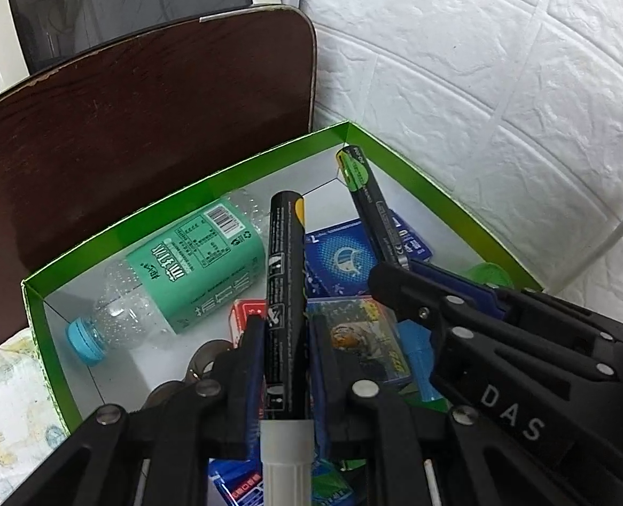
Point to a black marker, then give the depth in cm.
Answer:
[287,300], 11.6 cm

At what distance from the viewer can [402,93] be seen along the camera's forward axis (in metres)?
0.207

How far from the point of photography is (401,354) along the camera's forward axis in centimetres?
16.7

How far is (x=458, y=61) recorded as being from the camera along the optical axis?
0.162 metres

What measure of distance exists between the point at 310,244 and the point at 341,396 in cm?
14.4

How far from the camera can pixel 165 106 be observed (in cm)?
15.9

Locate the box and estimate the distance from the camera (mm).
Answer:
[193,193], 200 mm

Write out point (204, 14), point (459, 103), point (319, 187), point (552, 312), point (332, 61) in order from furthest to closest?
point (319, 187) > point (332, 61) > point (459, 103) > point (204, 14) > point (552, 312)

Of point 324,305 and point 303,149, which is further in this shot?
point 303,149

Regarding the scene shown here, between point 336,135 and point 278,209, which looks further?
point 336,135

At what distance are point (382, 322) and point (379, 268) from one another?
0.049 m

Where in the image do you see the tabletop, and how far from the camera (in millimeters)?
(75, 145), 131 millimeters

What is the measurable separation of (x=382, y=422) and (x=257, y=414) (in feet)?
0.101

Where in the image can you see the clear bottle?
(177, 289)

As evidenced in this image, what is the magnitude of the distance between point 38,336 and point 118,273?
0.063 meters

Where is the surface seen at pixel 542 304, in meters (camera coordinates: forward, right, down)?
(0.115, 0.100, 0.023)

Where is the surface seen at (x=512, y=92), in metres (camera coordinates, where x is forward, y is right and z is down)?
(0.148, 0.119, -0.092)

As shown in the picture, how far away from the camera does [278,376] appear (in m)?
0.103

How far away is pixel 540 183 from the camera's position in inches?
6.46

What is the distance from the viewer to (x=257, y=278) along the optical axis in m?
0.222

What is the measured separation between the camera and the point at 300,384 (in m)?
0.103
